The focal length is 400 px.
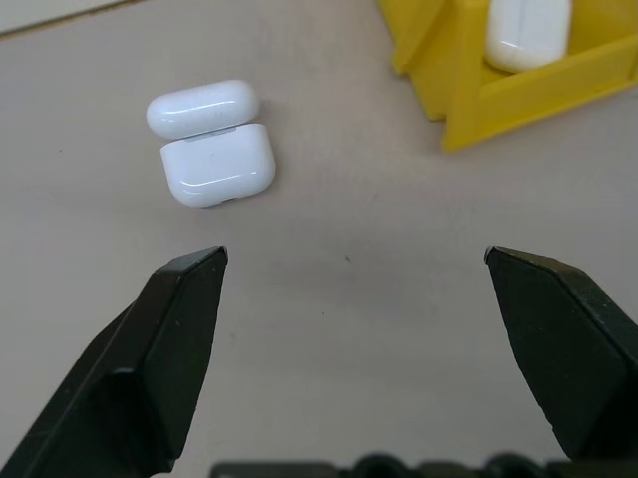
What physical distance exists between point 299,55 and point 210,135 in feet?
0.202

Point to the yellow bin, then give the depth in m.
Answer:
(499, 84), 0.170 m

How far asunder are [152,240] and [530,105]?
0.607 feet

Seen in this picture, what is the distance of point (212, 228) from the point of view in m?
0.171

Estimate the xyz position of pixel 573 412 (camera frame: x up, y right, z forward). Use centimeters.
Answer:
(-3.1, 4.5, 6.9)

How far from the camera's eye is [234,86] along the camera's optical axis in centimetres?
17.3

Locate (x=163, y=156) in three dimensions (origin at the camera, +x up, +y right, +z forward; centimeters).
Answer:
(3.7, -6.8, 17.1)

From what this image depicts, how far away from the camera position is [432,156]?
19.1 cm

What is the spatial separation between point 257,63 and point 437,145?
0.096 meters

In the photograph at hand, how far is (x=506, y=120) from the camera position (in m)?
0.184

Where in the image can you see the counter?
(330, 299)

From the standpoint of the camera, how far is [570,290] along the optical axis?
0.238 ft

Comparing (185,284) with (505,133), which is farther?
(505,133)

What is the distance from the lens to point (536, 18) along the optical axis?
0.189 m

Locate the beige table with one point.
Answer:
(330,329)

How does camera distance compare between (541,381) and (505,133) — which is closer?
(541,381)

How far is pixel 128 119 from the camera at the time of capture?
17.5 centimetres

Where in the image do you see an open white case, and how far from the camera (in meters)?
(210, 146), 0.172 meters

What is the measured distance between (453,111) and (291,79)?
7.7 cm

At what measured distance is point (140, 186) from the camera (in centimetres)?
17.0
